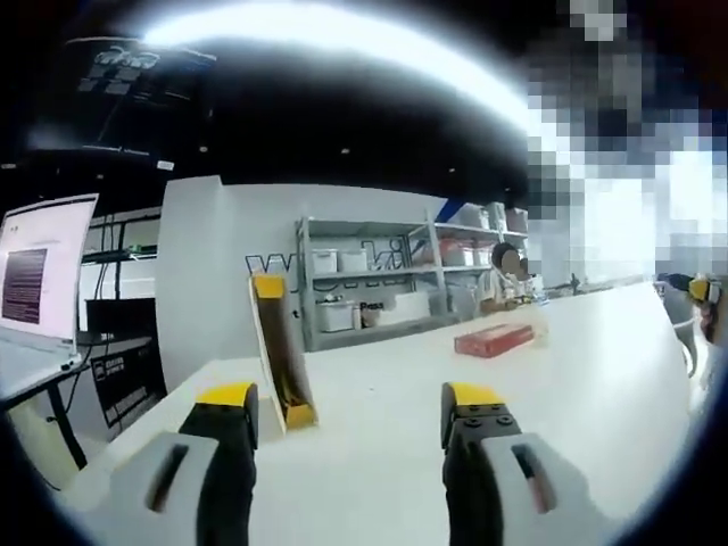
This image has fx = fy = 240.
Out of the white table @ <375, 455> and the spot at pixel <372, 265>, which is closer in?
The white table @ <375, 455>

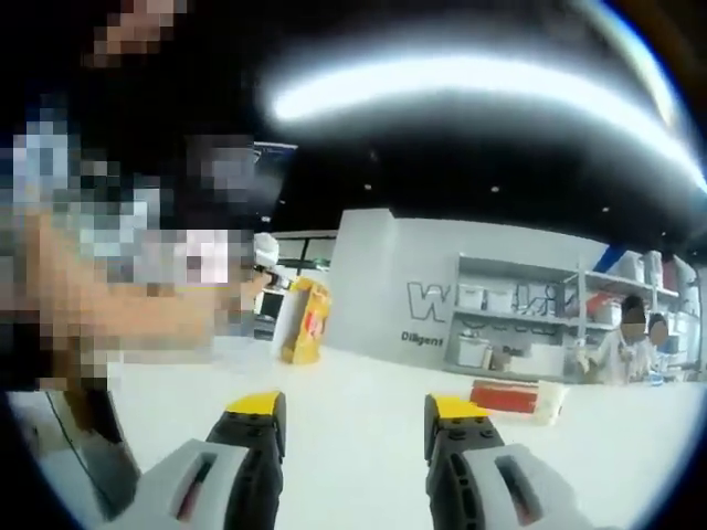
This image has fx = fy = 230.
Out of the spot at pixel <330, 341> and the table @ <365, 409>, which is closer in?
The table @ <365, 409>

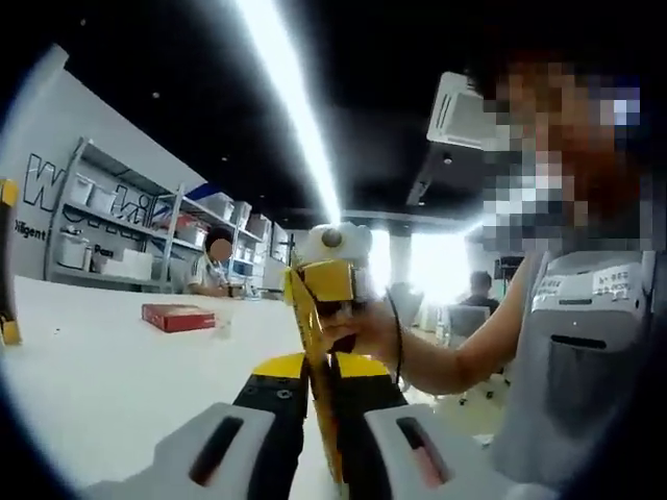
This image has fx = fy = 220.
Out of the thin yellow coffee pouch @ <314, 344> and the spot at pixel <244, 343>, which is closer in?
The thin yellow coffee pouch @ <314, 344>

